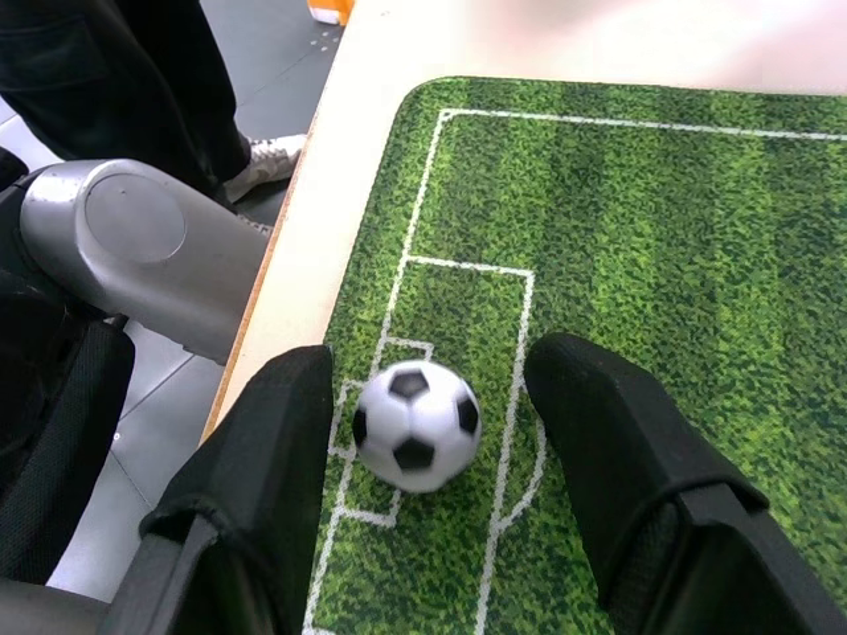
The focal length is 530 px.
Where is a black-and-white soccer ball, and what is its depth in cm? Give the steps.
Location: (414, 425)
Opposite edges: (396, 487), (437, 364)
Span in pixels = √((437 - 396)² + (487 - 364)²) = 130 px
Physical span ≈ 2.3 cm
Distance from the camera = focal length · physical span / span in pixels = 530 · 2.3 / 130 = 9.4 cm
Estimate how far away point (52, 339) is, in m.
0.256
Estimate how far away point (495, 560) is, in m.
0.092
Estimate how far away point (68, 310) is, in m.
0.267
